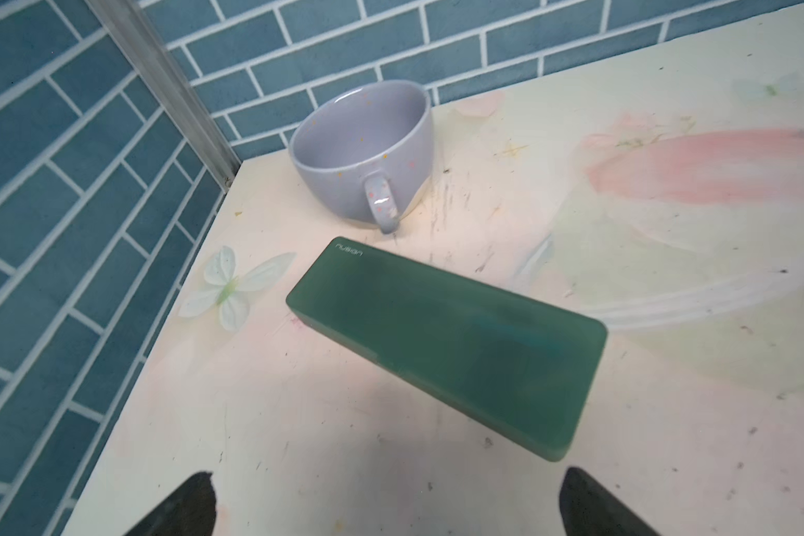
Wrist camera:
Going 6 inches along the direction the fingers point: short of the green case at (x=496, y=352) still?
A. No
B. Yes
A.
left or right of the gripper, the green case at (x=496, y=352)?
A. right
B. left
A.
